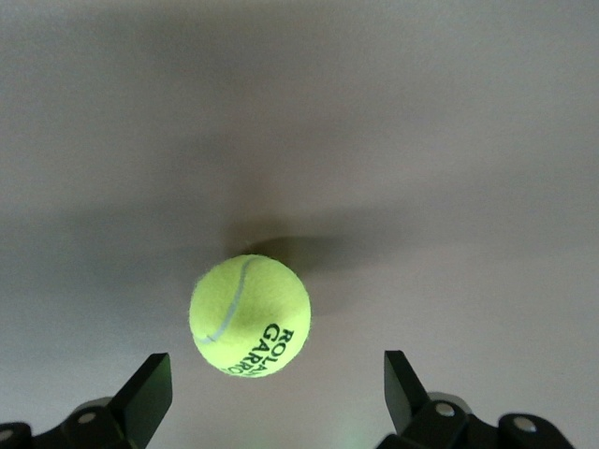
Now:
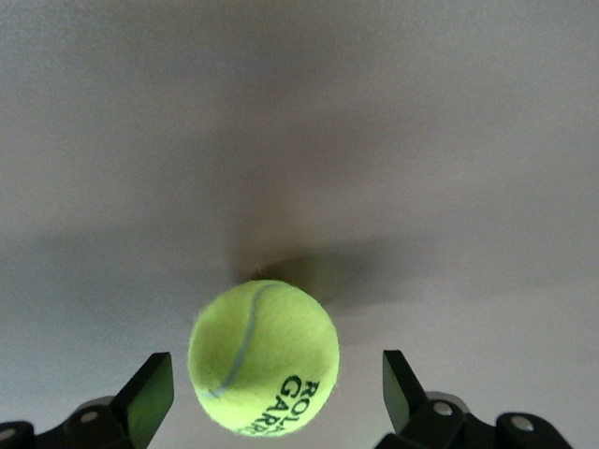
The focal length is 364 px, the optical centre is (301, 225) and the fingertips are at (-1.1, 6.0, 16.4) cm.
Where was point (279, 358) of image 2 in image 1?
[262, 309]
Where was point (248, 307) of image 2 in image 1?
[239, 272]
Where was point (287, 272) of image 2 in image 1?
[270, 249]
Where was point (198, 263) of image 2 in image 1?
[197, 241]
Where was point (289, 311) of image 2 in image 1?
[271, 275]
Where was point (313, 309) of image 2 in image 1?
[290, 276]
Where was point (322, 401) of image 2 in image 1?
[296, 349]
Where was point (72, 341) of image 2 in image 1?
[83, 311]
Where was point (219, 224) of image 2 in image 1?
[216, 208]
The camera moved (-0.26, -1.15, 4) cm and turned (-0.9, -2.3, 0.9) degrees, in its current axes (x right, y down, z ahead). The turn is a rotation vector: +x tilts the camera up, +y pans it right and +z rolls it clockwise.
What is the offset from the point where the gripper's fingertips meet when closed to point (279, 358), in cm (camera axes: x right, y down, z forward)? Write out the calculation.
Match in image 1: (262, 309)
Lens distortion: small
Corrected for the turn = (262, 309) rotated by (0.9, 2.3, -0.9) degrees = (278, 303)
Disparity in y = 303 - 358 = -55 px
Pixels from centre = 303 - 225 = 78 px
Depth = (focal length * move down - pixels from centre * move ahead) / disparity = (364 * (-1.15) - 78 * 4) / (-55) = (-418.6 - 312) / (-55) = -730.6 / (-55) = 13.3 cm
Right of the camera = (x - centre x) * depth / focal length = (279 - 301) * 13.3 / 364 = -0.8 cm
Down from the camera = (y - centre y) * depth / focal length = (358 - 225) * 13.3 / 364 = 4.9 cm
Offset = (right, down, depth) - fingertips = (-0.8, 4.9, 13.3) - (-1.1, 6.0, 16.4) = (0.3, -1.1, -3.1) cm
Would the fingertips close on that exact spot? maybe
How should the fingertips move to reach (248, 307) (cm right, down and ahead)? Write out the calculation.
Match in image 1: (239, 272)
Lens distortion: small
Corrected for the turn = (239, 272) rotated by (0.9, 2.3, -0.9) degrees = (255, 267)
Disparity in y = 267 - 307 = -40 px
Pixels from centre = 267 - 225 = 42 px
Depth = (focal length * move down - pixels from centre * move ahead) / disparity = (364 * (-1.15) - 42 * 4) / (-40) = (-418.6 - 168) / (-40) = -586.6 / (-40) = 14.7 cm
Right of the camera = (x - centre x) * depth / focal length = (248 - 301) * 14.7 / 364 = -2.1 cm
Down from the camera = (y - centre y) * depth / focal length = (307 - 225) * 14.7 / 364 = 3.3 cm
Offset = (right, down, depth) - fingertips = (-2.1, 3.3, 14.7) - (-1.1, 6.0, 16.4) = (-1.0, -2.7, -1.7) cm
Would the fingertips close on that exact spot? no
